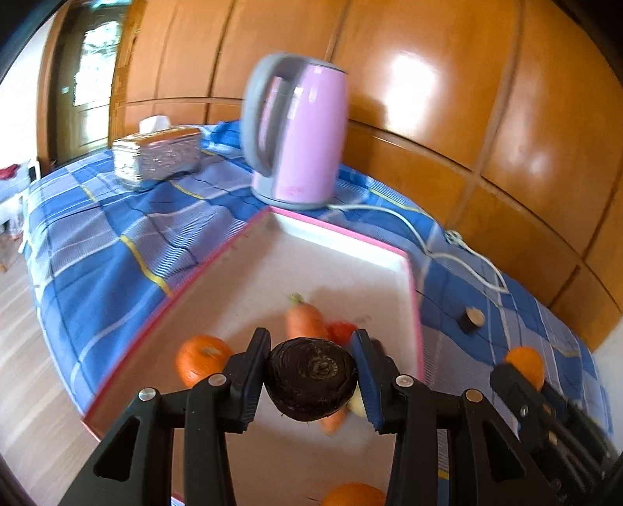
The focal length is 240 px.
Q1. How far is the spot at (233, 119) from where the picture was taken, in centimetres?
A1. The camera is 61.6cm from the spot at (233, 119).

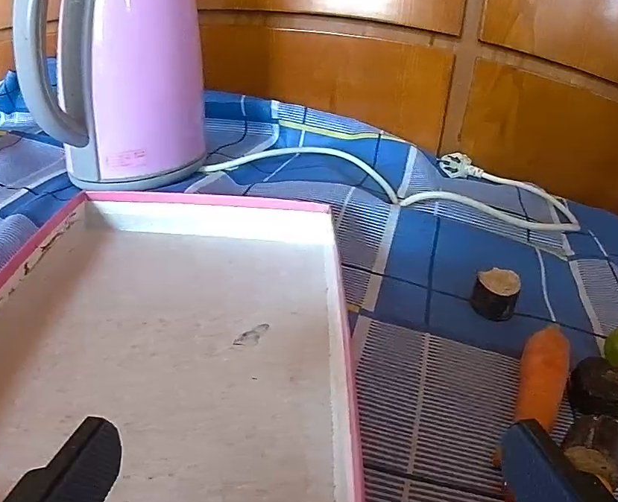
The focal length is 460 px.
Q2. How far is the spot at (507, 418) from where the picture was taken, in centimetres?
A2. The camera is 20.8cm from the spot at (507, 418).

